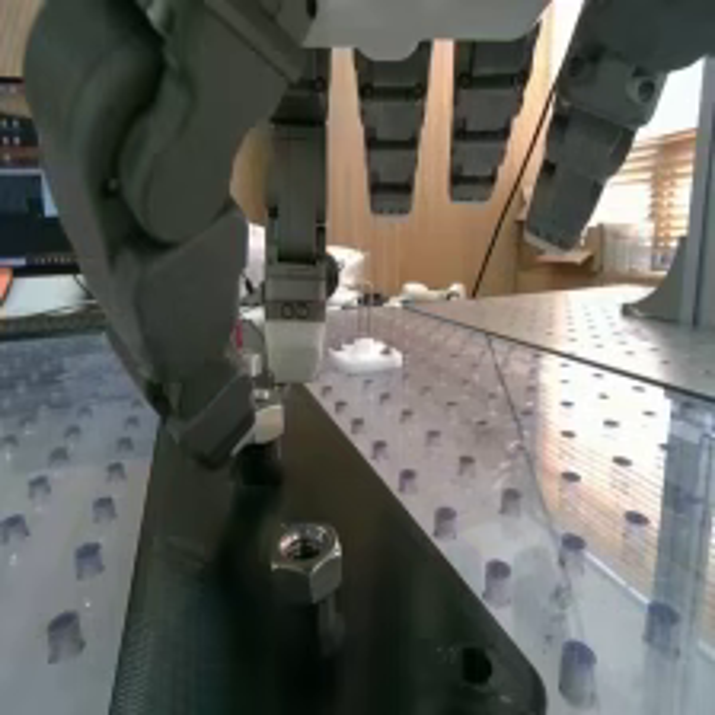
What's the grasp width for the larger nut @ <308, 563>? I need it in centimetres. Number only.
1.2
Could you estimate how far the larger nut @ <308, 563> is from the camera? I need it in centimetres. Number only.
7.7
